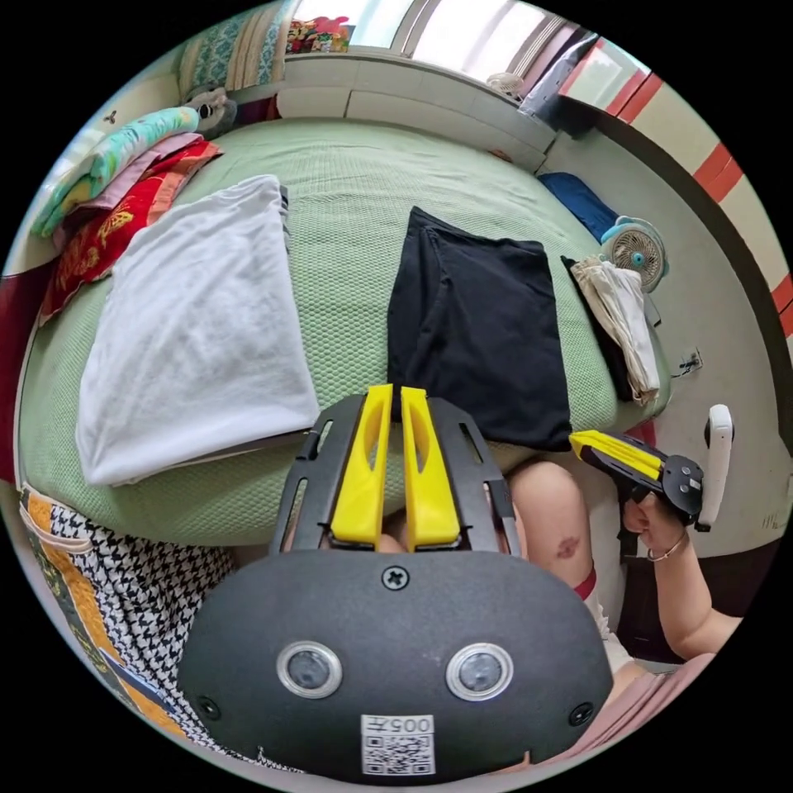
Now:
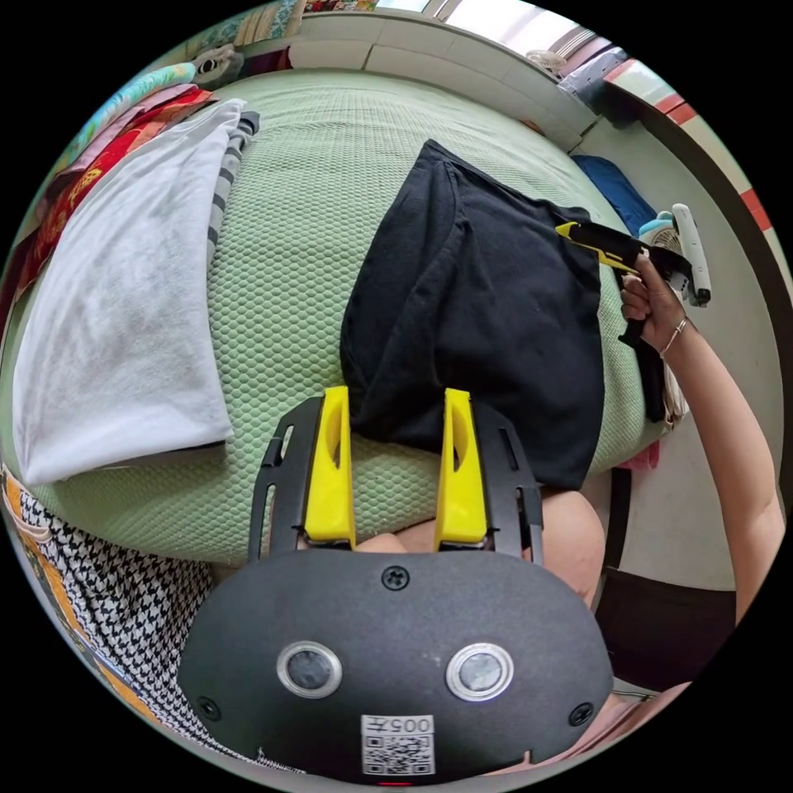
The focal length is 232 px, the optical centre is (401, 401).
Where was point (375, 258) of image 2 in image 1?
[394, 311]
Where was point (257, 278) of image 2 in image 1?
[322, 326]
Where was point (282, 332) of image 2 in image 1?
[343, 360]
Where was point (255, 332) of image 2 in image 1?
[325, 360]
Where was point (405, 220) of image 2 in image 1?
[408, 282]
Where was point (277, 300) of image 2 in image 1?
[337, 340]
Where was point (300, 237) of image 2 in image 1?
[345, 298]
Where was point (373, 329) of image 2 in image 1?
[400, 355]
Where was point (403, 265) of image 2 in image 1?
[413, 314]
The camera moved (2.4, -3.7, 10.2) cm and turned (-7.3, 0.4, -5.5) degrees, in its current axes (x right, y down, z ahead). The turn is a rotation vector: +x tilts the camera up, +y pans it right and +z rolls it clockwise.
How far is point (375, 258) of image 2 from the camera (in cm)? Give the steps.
In image 1: (394, 311)
Lens distortion: too large to triangulate
Depth by eye ≈ 16.7 cm
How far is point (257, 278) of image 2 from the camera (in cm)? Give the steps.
In image 1: (322, 326)
Lens distortion: too large to triangulate
Depth by eye ≈ 14.1 cm
